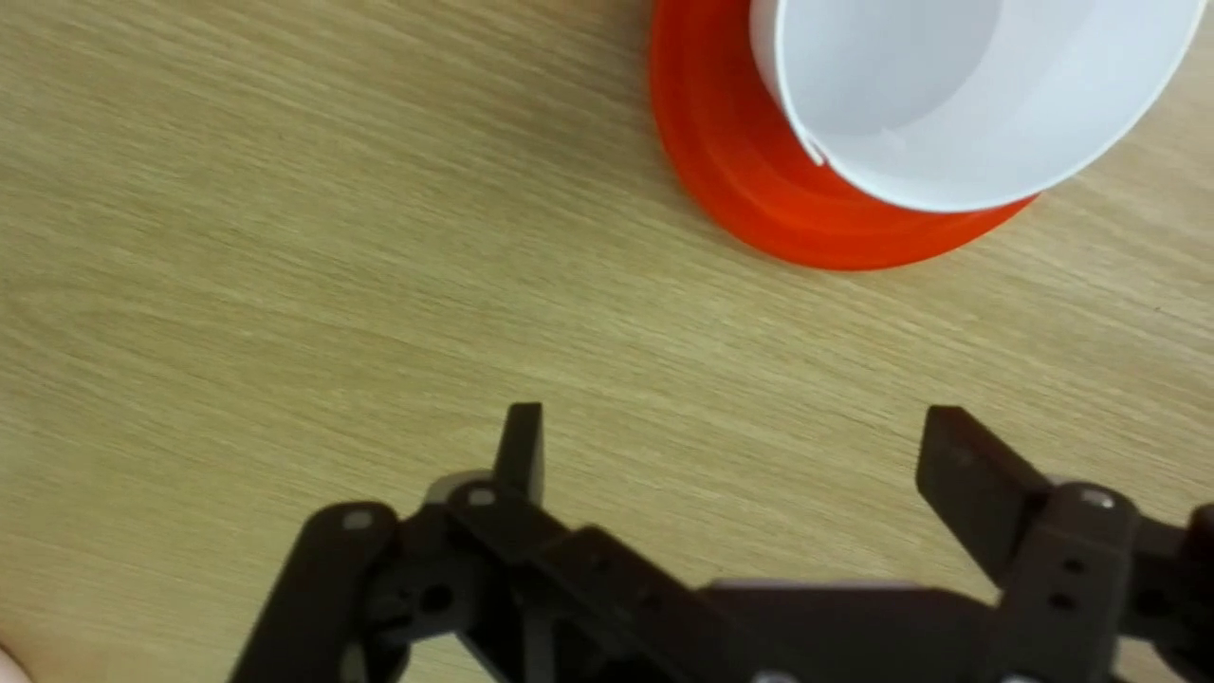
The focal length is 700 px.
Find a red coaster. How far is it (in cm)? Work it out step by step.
Position in the image: (778, 197)
Endpoints: (650, 54), (936, 254)
Apparent size = √((936 - 650)² + (254 - 54)²) = 349 px
Actual size ≈ 11.2 cm
Depth = focal length · actual size / apparent size = 700 · 11.2 / 349 = 22.5 cm
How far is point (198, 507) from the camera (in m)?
0.311
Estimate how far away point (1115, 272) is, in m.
0.234
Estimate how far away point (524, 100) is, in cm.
22.2
